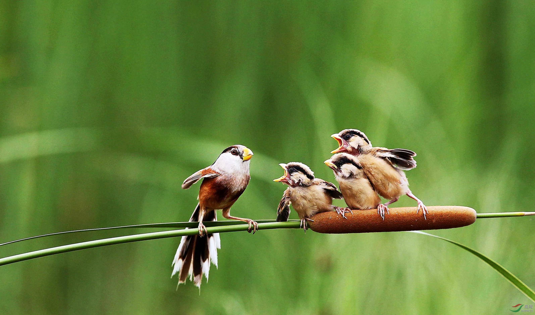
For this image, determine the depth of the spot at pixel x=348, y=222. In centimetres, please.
74.5 cm
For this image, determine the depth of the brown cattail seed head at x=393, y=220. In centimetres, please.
73.5 cm
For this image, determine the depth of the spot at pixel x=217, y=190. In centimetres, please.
87.3 cm
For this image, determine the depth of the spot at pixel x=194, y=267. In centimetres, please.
96.0 cm
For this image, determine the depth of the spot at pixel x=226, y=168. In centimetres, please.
87.7 cm
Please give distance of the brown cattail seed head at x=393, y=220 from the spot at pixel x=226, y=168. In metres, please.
0.249 m
